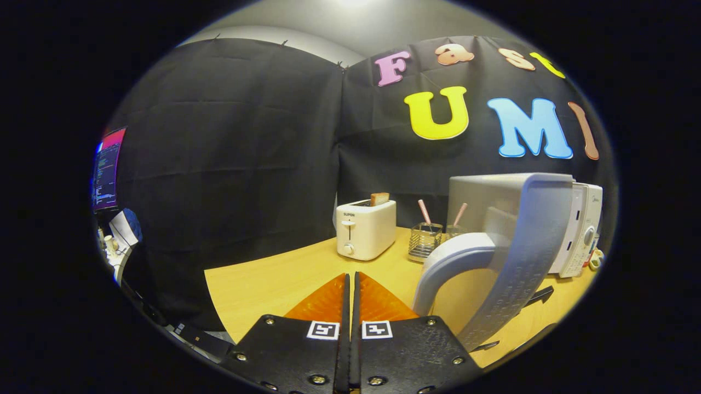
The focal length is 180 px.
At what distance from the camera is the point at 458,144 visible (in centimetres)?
59.4

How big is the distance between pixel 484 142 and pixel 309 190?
0.845 m

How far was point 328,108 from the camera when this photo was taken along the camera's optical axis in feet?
3.028

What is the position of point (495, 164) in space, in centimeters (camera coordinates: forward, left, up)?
(50.1, -52.3, 16.8)

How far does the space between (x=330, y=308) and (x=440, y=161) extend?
2.403 ft

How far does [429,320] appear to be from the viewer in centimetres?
6.2

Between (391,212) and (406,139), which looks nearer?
(391,212)

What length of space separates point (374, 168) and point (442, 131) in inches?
15.46

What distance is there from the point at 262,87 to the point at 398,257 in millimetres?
1070

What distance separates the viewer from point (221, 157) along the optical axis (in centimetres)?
59.0

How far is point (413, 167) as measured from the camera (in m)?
0.743

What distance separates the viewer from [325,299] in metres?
0.096

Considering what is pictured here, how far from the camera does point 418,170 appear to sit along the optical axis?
729mm

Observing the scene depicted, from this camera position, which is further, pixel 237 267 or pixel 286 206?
pixel 286 206

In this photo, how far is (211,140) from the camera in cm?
54.0

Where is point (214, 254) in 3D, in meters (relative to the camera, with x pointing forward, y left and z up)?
(0.590, 0.632, -0.260)

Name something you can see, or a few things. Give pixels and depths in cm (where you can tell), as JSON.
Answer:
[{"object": "lit monitor", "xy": [107, 169]}, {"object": "wire holder", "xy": [425, 241]}, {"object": "white microwave", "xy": [582, 229]}, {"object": "glass", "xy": [454, 229]}, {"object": "wooden table", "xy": [263, 285], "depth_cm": 31.5}, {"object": "white toaster", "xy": [366, 229], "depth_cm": 41.6}]

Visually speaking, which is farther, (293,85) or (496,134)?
(293,85)
